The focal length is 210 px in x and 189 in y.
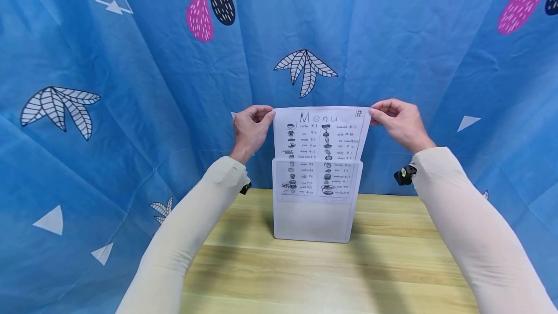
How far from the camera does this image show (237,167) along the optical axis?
1.169 feet

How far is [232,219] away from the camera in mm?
721

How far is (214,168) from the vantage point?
0.360m

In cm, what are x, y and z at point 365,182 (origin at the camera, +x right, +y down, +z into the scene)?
(31.7, 10.2, 75.6)

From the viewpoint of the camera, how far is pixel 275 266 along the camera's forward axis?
58.6cm

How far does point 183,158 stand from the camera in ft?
2.446

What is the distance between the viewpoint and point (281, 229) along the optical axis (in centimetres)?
62.6

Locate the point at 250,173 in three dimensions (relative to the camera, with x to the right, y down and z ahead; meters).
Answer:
(-0.103, 0.066, 0.757)

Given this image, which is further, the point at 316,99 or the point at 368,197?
the point at 368,197

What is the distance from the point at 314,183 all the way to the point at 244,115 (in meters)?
0.281

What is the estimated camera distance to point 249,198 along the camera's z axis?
0.797 m

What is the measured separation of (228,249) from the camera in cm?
63.3

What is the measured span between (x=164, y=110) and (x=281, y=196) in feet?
1.473

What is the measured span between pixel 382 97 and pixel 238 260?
24.79 inches

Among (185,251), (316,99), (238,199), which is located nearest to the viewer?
(185,251)

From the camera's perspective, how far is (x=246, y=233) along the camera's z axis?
0.668 metres

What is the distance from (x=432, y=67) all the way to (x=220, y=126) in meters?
0.569

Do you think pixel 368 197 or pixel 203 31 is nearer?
pixel 203 31

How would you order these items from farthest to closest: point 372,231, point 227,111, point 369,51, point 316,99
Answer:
point 372,231 > point 227,111 > point 316,99 > point 369,51

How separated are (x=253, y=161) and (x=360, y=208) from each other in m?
0.433

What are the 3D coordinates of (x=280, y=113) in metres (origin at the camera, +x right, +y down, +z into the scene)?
(0.004, -0.103, 0.446)

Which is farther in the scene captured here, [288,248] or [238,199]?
[238,199]

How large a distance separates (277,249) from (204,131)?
1.534 ft
